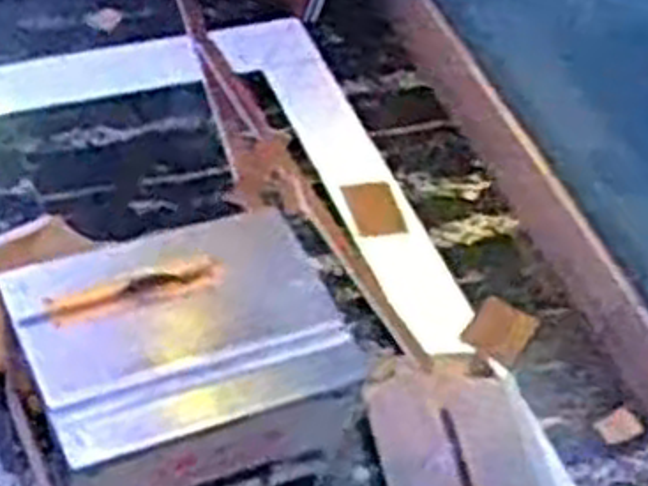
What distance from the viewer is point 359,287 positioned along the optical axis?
1.882m

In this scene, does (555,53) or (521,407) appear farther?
(555,53)

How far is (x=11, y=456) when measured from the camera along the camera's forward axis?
1.625m

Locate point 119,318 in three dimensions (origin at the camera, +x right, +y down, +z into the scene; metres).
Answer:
(-0.238, 0.088, 1.484)

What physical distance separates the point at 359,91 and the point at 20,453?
33.51 inches

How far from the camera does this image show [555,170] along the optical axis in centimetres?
199.9

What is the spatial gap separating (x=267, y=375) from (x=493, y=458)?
13.72 inches

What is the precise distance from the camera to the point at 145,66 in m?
2.066

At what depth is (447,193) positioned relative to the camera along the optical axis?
2.031 meters

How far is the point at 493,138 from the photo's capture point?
2.037m

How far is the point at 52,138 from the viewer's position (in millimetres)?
1957

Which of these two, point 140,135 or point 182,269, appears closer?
point 182,269

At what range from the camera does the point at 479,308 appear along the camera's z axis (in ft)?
6.279

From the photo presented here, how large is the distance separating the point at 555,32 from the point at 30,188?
2.697 feet

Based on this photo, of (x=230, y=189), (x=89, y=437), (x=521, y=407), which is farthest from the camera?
(x=230, y=189)

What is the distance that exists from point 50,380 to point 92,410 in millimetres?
60

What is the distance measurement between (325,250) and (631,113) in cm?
48.7

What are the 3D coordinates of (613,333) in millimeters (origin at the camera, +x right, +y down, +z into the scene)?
(409, 128, 1861)

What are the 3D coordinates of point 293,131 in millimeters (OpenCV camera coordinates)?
(-47, -173, 2009)

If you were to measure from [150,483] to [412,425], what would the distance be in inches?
14.19

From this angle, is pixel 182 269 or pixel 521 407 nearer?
pixel 182 269

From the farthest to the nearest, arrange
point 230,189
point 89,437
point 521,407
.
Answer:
point 230,189
point 521,407
point 89,437

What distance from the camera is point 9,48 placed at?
207.0cm
